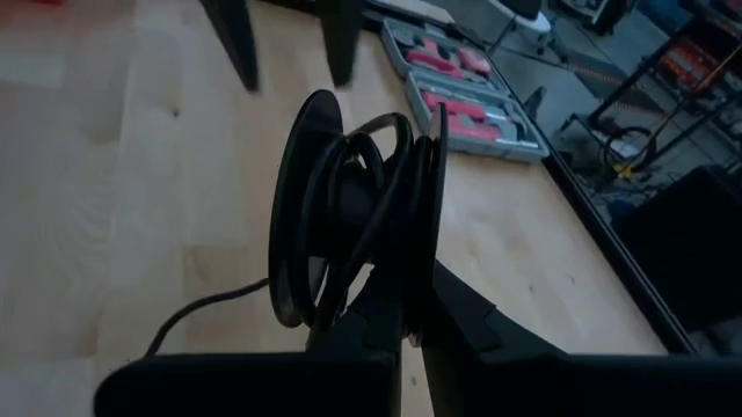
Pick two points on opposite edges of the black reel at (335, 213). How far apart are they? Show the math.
Real span ≈ 4.1 cm
Opposite edges: (274, 206), (438, 226)
Span in pixels = √((438 − 274)² + (226 − 206)²) = 165 px
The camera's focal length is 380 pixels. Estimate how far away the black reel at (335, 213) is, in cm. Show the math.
Distance = focal length × real span / span in pixels = 380 × 4.1 / 165 = 9.4 cm
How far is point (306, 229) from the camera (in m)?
0.099
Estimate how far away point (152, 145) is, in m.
0.290
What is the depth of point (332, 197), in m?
0.104
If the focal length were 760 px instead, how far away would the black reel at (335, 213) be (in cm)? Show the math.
Distance = focal length × real span / span in pixels = 760 × 4.1 / 165 = 18.9 cm
